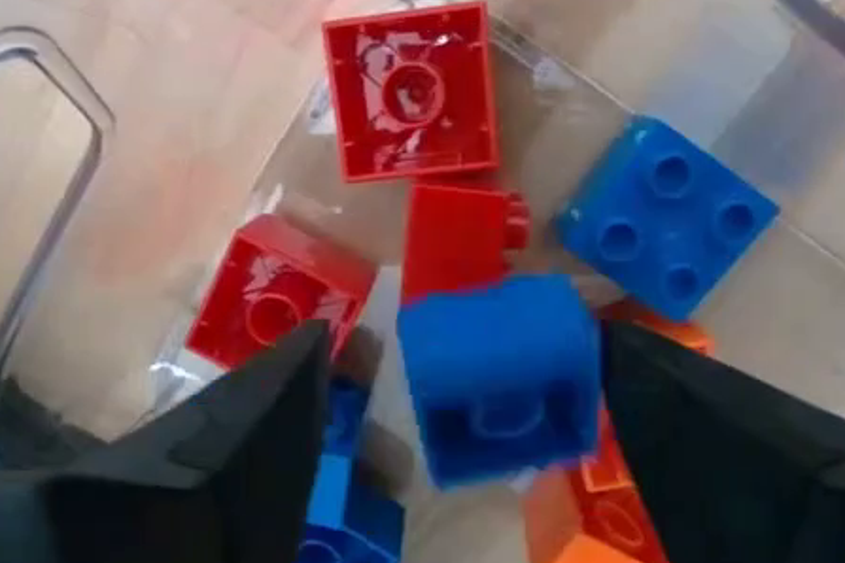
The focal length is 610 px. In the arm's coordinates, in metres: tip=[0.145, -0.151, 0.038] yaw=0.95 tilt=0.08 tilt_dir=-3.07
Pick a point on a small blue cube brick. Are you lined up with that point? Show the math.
Small blue cube brick: pixel (498, 375)
Going straight down, the gripper lands at: (458, 348)
Offset right in the image ≈ 0.005 m
Offset up in the image ≈ 0.001 m
Image right, in the arm's axes = (cos(yaw), sin(yaw)) = (cos(0.95), sin(0.95)) = (0.582, 0.813)
Image up, in the arm's axes = (-sin(yaw), cos(yaw)) = (-0.813, 0.582)
Move = offset right × image right + offset up × image up = 0.005 × (0.582, 0.813) + 0.001 × (-0.813, 0.582) = (0.002, 0.005) m
Goal = tip + move = (0.145, -0.151) + (0.002, 0.005) = (0.147, -0.146) m
Distance to move = √(0.002² + 0.005²) = 0.005 m
Lined up (within 0.02 m)? 0.005 < 0.02, so yes
